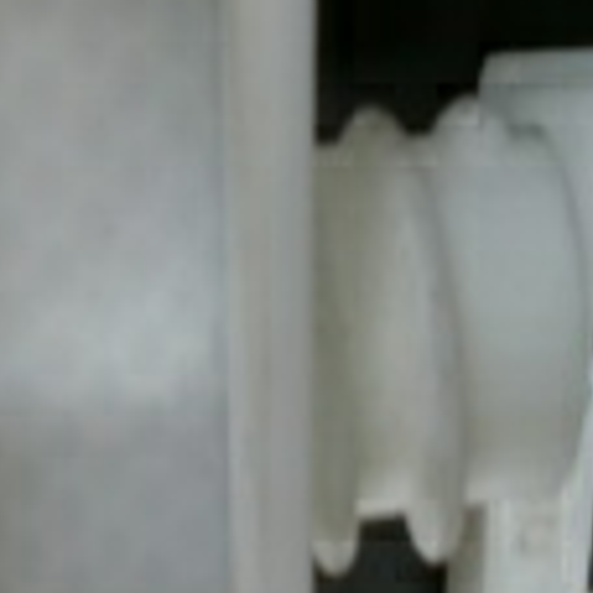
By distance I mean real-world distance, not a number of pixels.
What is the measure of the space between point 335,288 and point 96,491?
0.053 m

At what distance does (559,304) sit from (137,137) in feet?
0.170

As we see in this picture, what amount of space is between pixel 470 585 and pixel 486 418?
0.045 metres

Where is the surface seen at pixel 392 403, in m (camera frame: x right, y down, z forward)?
(0.008, 0.005, 0.071)

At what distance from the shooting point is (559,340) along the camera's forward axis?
0.075 metres

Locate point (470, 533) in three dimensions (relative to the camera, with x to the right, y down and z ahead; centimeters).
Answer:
(2.4, 1.8, 11.5)

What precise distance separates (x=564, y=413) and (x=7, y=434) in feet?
0.229

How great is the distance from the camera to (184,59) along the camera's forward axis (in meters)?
0.100

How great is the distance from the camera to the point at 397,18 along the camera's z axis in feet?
0.342

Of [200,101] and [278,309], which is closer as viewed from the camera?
[278,309]

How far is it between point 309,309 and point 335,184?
0.048 feet

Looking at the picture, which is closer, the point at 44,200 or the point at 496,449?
the point at 496,449

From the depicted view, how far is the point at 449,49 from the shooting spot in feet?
0.349

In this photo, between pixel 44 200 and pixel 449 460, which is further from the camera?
pixel 44 200

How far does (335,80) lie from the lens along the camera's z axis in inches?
4.13

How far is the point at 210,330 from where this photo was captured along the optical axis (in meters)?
0.109

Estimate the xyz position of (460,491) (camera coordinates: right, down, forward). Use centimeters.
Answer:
(1.4, 1.0, 7.4)

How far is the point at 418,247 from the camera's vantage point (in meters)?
0.072

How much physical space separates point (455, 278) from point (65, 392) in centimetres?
5.7

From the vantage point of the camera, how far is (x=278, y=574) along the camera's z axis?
0.066 meters

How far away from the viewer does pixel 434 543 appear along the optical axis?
76mm
